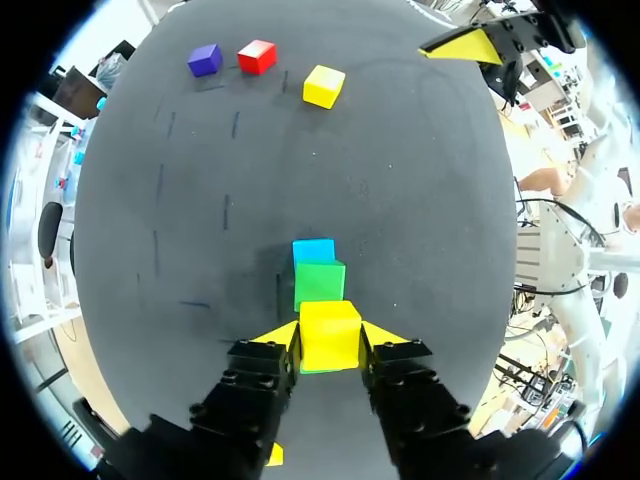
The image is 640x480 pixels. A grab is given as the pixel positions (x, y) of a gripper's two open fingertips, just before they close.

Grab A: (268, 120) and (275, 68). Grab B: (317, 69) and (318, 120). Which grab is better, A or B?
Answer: B

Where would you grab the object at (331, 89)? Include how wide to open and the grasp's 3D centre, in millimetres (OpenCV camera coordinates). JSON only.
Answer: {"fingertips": [[299, 84], [347, 102]], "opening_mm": 53, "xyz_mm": [-6, -153, 172]}

